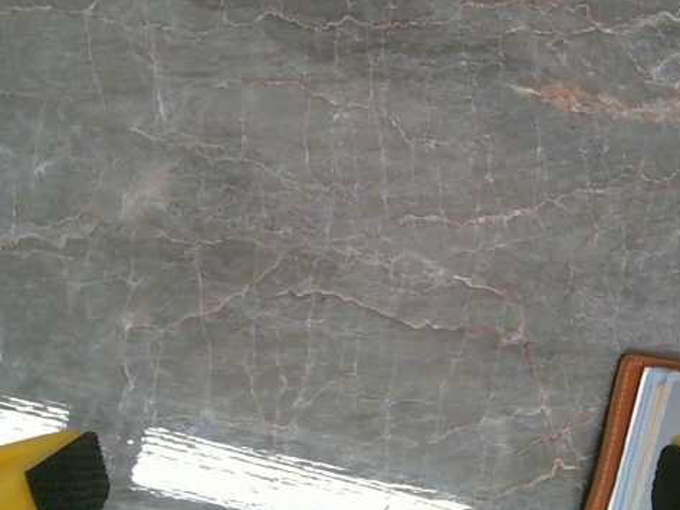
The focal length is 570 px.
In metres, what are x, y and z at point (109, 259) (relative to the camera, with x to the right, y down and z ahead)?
(-0.079, 0.001, 0.198)

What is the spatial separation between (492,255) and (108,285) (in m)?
0.145

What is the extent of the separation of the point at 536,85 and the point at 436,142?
49mm

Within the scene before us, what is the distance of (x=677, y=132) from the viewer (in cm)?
23.8

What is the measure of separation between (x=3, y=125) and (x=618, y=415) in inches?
10.49

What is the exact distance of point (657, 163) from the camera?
0.238 meters

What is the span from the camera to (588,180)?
23.2 cm

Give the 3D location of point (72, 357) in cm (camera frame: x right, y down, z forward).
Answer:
(-9.2, 3.5, 20.1)

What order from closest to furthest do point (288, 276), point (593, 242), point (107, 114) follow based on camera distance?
1. point (107, 114)
2. point (288, 276)
3. point (593, 242)

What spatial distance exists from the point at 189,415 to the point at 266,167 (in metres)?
0.096

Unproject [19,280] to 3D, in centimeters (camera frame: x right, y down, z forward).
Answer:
(-10.6, 0.9, 19.3)

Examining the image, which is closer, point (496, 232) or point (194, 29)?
point (194, 29)

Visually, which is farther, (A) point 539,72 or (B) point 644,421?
(B) point 644,421

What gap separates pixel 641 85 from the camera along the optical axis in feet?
0.757

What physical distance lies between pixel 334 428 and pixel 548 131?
14.8cm

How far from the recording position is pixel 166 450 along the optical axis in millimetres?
212

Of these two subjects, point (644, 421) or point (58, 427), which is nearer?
point (58, 427)

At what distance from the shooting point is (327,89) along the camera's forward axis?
204mm

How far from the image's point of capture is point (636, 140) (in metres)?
0.234

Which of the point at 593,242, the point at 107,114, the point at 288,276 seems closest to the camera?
the point at 107,114

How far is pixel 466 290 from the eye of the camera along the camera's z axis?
0.228m

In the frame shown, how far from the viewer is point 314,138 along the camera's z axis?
0.206m

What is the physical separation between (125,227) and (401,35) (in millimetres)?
120
